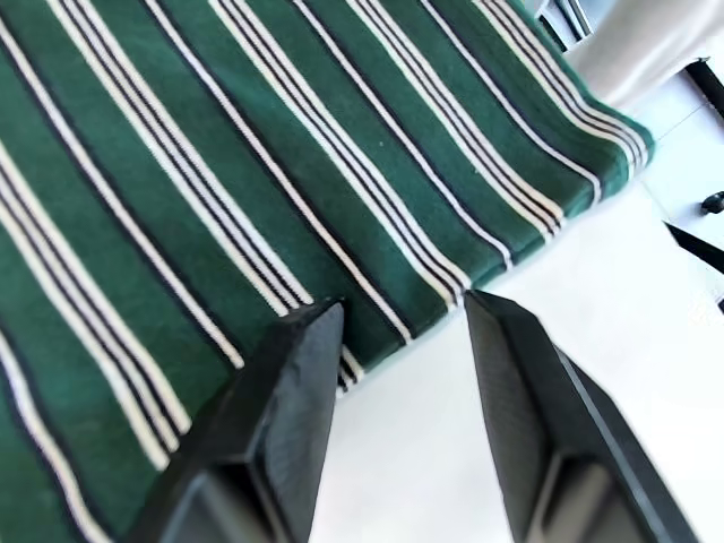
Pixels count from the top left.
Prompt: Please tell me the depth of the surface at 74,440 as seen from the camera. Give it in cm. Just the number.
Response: 9.3

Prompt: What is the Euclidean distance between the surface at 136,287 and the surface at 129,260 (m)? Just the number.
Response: 0.009

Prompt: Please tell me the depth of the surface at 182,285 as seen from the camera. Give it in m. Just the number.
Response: 0.100

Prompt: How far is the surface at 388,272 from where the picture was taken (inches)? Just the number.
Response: 4.1

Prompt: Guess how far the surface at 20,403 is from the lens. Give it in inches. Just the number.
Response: 3.6

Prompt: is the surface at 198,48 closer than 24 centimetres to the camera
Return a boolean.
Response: true

